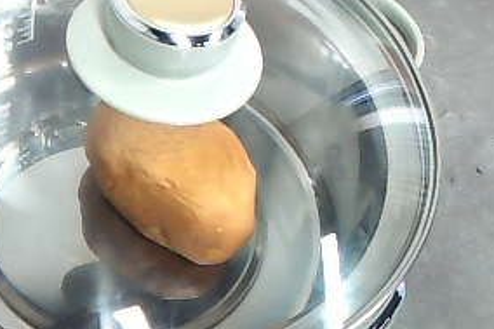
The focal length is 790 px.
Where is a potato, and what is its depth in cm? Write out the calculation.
Position in the image: (180, 183)
Edges: (94, 175), (254, 200)
Span in pixels = sqrt((254 - 94)^2 + (200 - 175)^2) = 162 px
Real span ≈ 7.4 cm
Depth = focal length * real span / span in pixels = 790 * 7.4 / 162 = 36.1 cm
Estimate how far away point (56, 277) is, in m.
0.365
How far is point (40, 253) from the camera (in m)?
0.369
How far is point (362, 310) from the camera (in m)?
0.289
